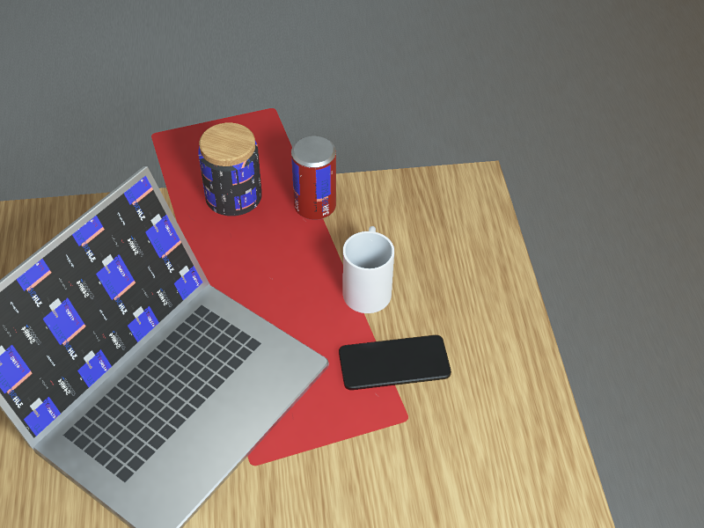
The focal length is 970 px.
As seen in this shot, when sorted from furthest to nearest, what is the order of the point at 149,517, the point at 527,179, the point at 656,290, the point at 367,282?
the point at 527,179 > the point at 656,290 > the point at 367,282 > the point at 149,517

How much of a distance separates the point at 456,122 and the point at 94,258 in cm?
173.7

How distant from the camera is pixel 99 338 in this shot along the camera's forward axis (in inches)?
50.25

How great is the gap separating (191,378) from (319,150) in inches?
15.11

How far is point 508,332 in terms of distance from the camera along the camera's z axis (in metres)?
1.367

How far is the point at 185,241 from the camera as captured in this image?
1357mm

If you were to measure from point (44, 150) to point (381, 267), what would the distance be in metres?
1.706

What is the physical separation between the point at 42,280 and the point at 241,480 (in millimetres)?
352

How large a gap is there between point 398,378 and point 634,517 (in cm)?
97.7

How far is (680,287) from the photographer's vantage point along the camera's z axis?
243.0cm

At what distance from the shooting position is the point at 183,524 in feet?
3.834

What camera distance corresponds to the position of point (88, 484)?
1196mm

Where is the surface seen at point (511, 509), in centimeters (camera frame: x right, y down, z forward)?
(19.8, 30.3, 119.5)

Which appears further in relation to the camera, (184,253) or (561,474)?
(184,253)

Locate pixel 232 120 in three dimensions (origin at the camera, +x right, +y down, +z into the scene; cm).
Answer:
(-20.3, -24.5, 164.5)

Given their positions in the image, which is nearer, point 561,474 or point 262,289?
point 561,474

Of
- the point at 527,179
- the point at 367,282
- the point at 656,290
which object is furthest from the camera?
the point at 527,179

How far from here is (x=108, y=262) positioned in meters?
1.268

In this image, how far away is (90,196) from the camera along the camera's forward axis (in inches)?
60.14

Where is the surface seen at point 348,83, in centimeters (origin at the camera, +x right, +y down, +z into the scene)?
(-0.9, -54.8, 292.4)

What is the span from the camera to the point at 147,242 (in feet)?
4.293

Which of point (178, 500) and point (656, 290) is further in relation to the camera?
point (656, 290)

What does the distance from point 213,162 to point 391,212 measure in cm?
29.0
